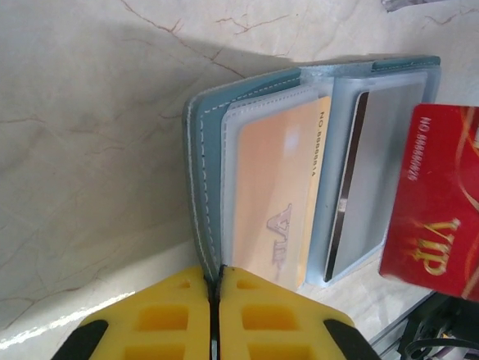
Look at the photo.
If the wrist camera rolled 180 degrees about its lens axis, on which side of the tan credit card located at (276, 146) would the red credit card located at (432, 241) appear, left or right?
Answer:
Left.
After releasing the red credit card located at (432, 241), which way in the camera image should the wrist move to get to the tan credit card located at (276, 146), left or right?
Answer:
Left.
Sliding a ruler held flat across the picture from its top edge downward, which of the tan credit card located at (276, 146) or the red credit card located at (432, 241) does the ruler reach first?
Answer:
The tan credit card.
